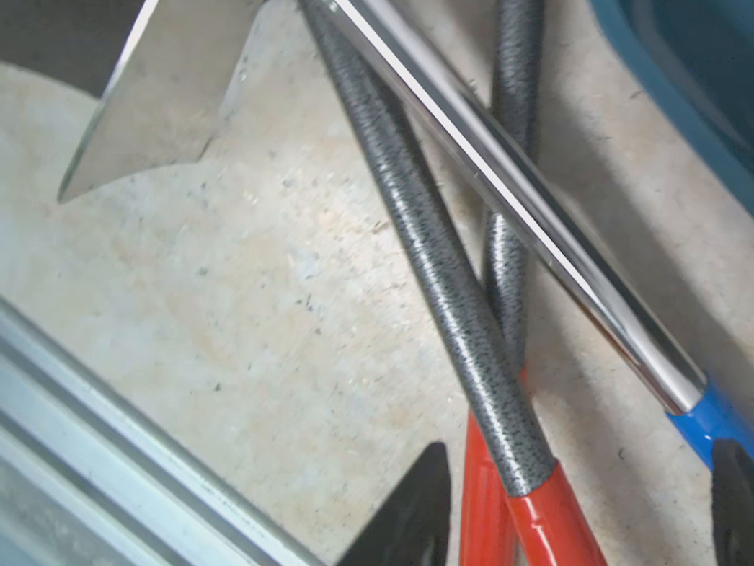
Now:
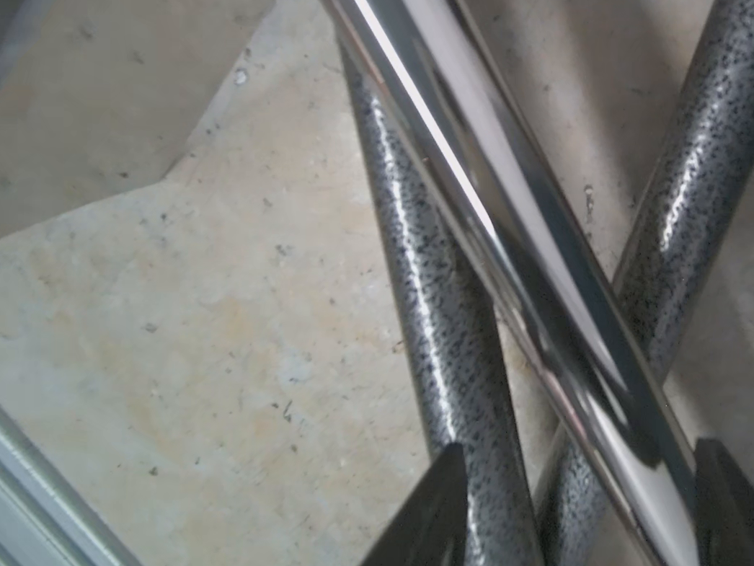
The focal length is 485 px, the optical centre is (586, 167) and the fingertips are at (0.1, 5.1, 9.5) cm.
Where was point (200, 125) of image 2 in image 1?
[221, 112]
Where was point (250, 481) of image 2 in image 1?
[290, 370]
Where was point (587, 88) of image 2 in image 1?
[457, 20]
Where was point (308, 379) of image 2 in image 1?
[319, 273]
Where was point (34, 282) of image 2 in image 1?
[116, 263]
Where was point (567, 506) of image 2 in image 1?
[497, 267]
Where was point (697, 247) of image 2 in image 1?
[526, 95]
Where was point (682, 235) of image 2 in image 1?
[517, 91]
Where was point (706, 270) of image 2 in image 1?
[536, 105]
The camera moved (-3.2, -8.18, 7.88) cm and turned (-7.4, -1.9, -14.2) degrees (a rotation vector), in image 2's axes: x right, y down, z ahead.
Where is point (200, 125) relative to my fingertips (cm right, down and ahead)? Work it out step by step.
Same point in image 1: (221, 112)
Lens distortion: small
With the camera's turn undone = (221, 112) rotated by (7.4, 1.9, 14.2) degrees = (266, -38)
Shift in y = -38 - 125 = -163 px
Pixels from centre = -38 - 167 = -205 px
Depth = (focal length * move down - pixels from centre * move ahead) / shift = (485 * (-8.18) - (-205) * 7.88) / (-163) = (-3967.3 - (-1615.4)) / (-163) = -2351.9 / (-163) = 14.4 cm
Right of the camera = (x - centre x) * depth / focal length = (200 - 586) * 14.4 / 485 = -11.5 cm
Down from the camera = (y - centre y) * depth / focal length = (125 - 167) * 14.4 / 485 = -1.2 cm
From the fingertips = (right, down, depth) - fingertips = (-11.5, -1.2, 14.4) - (0.1, 5.1, 9.5) = (-11.6, -6.3, 4.9) cm
If I closed now, would that point be between the fingertips? no
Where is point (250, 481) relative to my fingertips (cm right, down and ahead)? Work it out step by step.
Same point in image 1: (290, 370)
Lens distortion: small
With the camera's turn undone = (290, 370) rotated by (7.4, 1.9, 14.2) degrees = (290, 226)
Shift in y = 226 - 481 = -255 px
Pixels from centre = 226 - 167 = 59 px
Depth = (focal length * move down - pixels from centre * move ahead) / shift = (485 * (-8.18) - 59 * 7.88) / (-255) = (-3967.3 - 464.92) / (-255) = -4432.22 / (-255) = 17.4 cm
Right of the camera: about -12.1 cm
Down from the camera: about 10.5 cm
From the fingertips = (right, down, depth) - fingertips = (-12.1, 10.5, 17.4) - (0.1, 5.1, 9.5) = (-12.2, 5.4, 7.9) cm
If I closed now, would that point be between the fingertips? no
